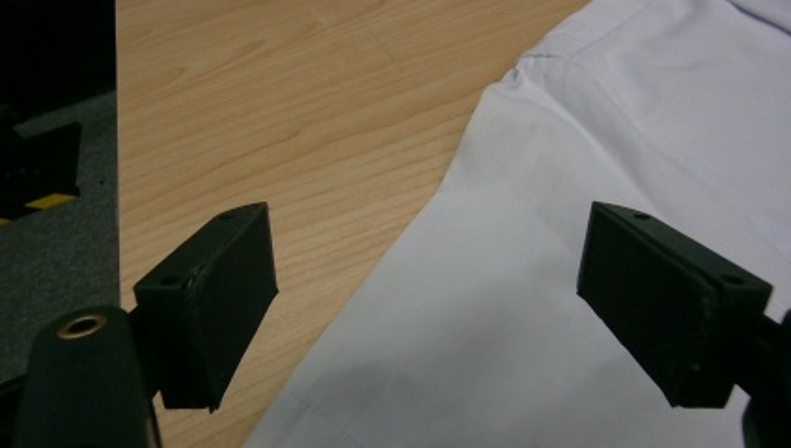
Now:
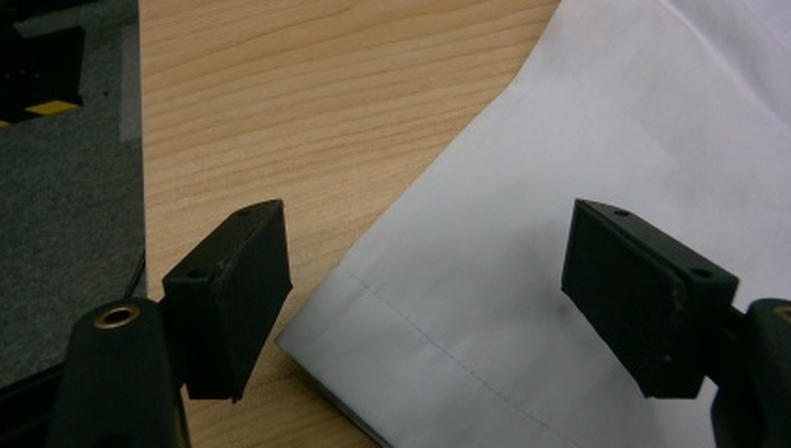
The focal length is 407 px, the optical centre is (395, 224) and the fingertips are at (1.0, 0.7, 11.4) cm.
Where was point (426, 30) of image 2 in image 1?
[363, 148]
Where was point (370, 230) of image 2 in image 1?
[318, 341]
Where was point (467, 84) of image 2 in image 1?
[398, 197]
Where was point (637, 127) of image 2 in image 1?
[543, 226]
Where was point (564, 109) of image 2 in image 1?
[482, 212]
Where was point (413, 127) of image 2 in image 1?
[353, 242]
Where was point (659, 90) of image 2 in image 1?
[559, 190]
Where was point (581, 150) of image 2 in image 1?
[498, 249]
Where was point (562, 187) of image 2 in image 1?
[487, 278]
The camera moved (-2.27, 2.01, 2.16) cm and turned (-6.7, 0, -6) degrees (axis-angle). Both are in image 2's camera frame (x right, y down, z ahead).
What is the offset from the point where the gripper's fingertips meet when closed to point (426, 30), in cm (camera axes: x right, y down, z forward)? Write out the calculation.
In image 1: (363, 148)
Lens distortion: small
Corrected for the turn = (363, 148) rotated by (6.7, 0, 6) degrees = (373, 94)
Disparity in y = 94 − 30 = 64 px
Pixels from centre = 94 − 224 = -130 px
Depth = (focal length × move down − pixels from centre × move ahead) ÷ disparity = (407 × 2.01 − (-130) × 2.16) ÷ 64 = (818.07 − (-280.8)) ÷ 64 = 1098.87 ÷ 64 = 17.2 cm
Right of the camera = (x − centre x) × depth ÷ focal length = (426 − 395) × 17.2 ÷ 407 = 1.3 cm
Down from the camera = (y − centre y) × depth ÷ focal length = (30 − 224) × 17.2 ÷ 407 = -8.2 cm
From the fingertips = (right, down, depth) − fingertips = (1.3, -8.2, 17.2) − (1.0, 0.7, 11.4) = (0.3, -8.9, 5.8) cm
Between the fingers? no
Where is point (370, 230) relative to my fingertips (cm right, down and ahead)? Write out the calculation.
In image 1: (318, 341)
Lens distortion: small
Corrected for the turn = (318, 341) rotated by (6.7, 0, 6) degrees = (311, 283)
Disparity in x = 311 − 370 = -59 px
Pixels from centre = 311 − 395 = -84 px
Depth = (focal length × move right − pixels from centre × move ahead) ÷ disparity = (407 × (-2.27) − (-84) × 2.16) ÷ (-59) = (-923.89 − (-181.44)) ÷ (-59) = -742.45 ÷ (-59) = 12.6 cm
Right of the camera = (x − centre x) × depth ÷ focal length = (370 − 395) × 12.6 ÷ 407 = -0.8 cm
Down from the camera = (y − centre y) × depth ÷ focal length = (230 − 224) × 12.6 ÷ 407 = 0.2 cm
From the fingertips = (right, down, depth) − fingertips = (-0.8, 0.2, 12.6) − (1.0, 0.7, 11.4) = (-1.8, -0.5, 1.2) cm
Between the fingers? maybe
